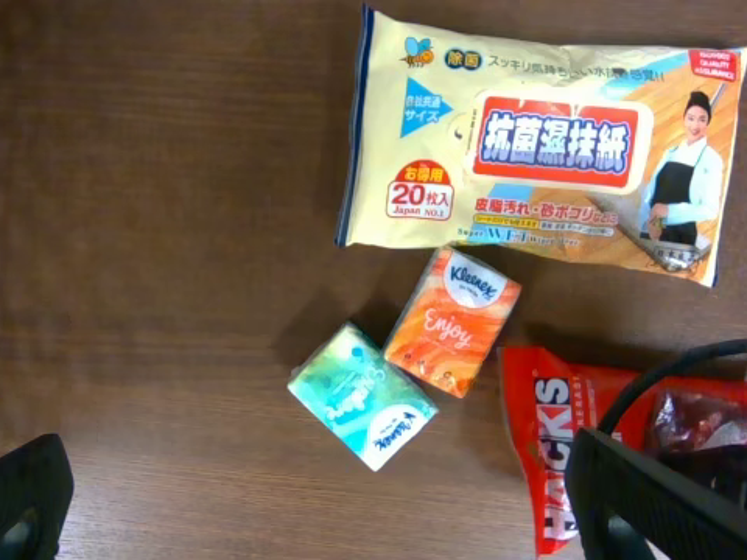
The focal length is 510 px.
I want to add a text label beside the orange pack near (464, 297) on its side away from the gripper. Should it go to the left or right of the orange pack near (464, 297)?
right
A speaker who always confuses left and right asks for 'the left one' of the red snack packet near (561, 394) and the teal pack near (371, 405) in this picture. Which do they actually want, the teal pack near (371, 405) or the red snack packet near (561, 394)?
the red snack packet
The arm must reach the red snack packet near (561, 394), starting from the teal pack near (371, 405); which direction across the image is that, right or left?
right
